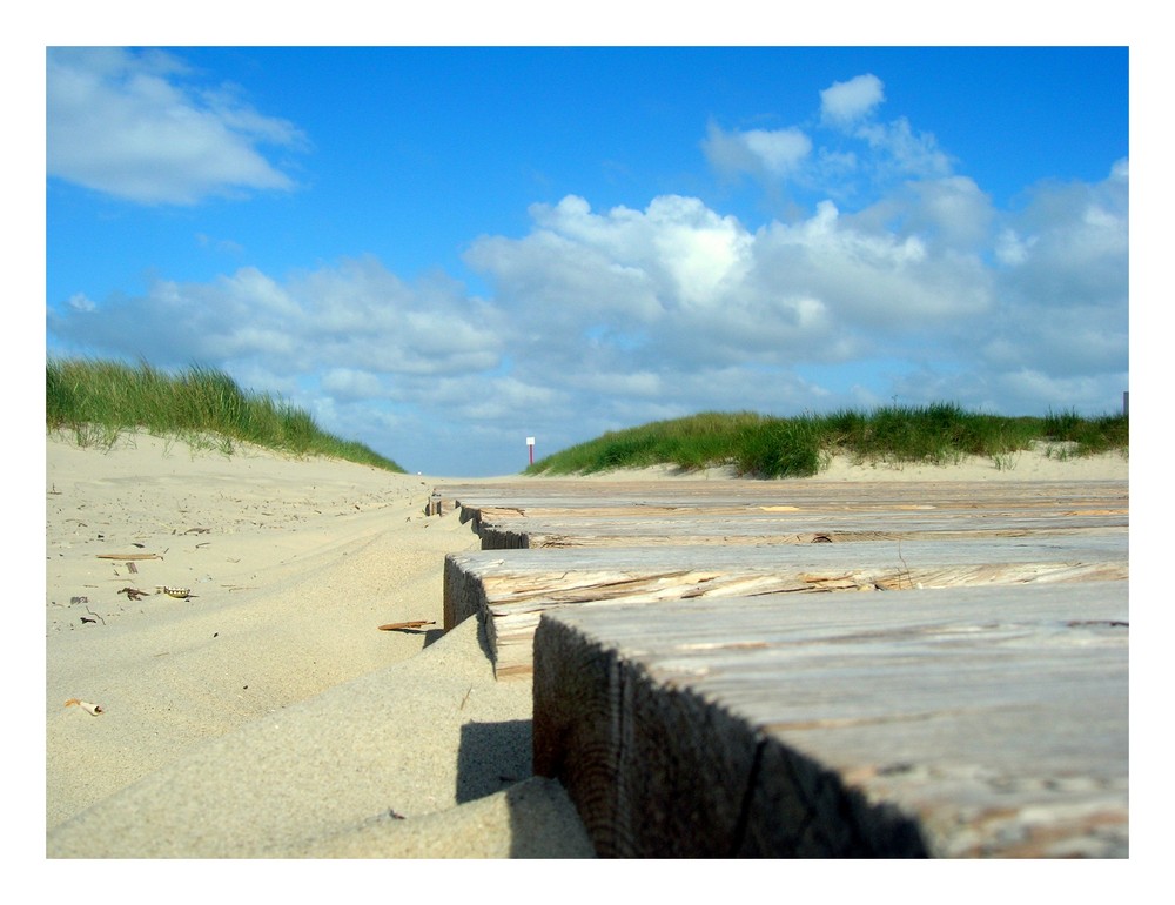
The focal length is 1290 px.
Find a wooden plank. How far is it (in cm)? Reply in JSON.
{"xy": [740, 576], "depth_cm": 101.8}
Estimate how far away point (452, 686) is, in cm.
101.9
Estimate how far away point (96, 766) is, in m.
1.083
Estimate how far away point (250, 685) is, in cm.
129.6
